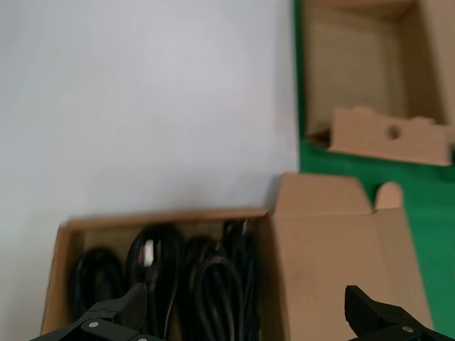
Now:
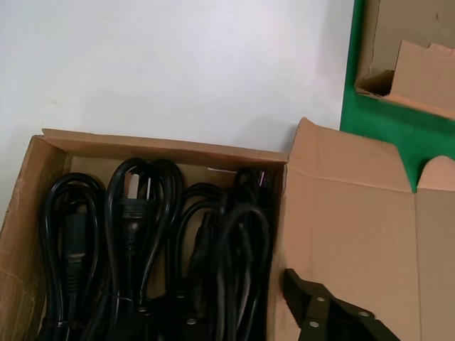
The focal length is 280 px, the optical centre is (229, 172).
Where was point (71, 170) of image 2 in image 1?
[84, 244]
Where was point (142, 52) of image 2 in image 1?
[131, 132]
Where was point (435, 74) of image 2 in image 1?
[362, 128]
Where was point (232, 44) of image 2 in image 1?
[204, 116]
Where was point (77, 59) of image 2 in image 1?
[76, 146]
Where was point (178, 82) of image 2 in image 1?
[164, 154]
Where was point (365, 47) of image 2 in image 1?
[309, 106]
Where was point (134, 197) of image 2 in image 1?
[146, 262]
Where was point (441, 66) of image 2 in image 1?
[365, 121]
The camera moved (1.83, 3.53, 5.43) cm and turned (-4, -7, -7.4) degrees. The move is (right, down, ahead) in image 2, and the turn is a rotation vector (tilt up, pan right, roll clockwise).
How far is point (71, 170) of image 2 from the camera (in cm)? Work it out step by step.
In image 1: (84, 244)
Lens distortion: small
Corrected for the turn = (84, 244) rotated by (4, 7, 7.4) degrees = (120, 204)
Disparity in x = 120 - 71 = 49 px
Pixels from centre = 120 - 229 = -109 px
Depth = (focal length × move right - pixels from centre × move ahead) / disparity = (280 × 1.83 - (-109) × 5.43) / 49 = (512.4 - (-591.87)) / 49 = 1104.27 / 49 = 22.5 cm
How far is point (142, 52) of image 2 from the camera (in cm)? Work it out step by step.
In image 1: (131, 132)
Lens distortion: small
Corrected for the turn = (131, 132) rotated by (4, 7, 7.4) degrees = (174, 104)
Disparity in y = 104 - 52 = 52 px
Pixels from centre = 104 - 172 = -68 px
Depth = (focal length × move down - pixels from centre × move ahead) / disparity = (280 × 3.53 - (-68) × 5.43) / 52 = (988.4 - (-369.24)) / 52 = 1357.64 / 52 = 26.1 cm
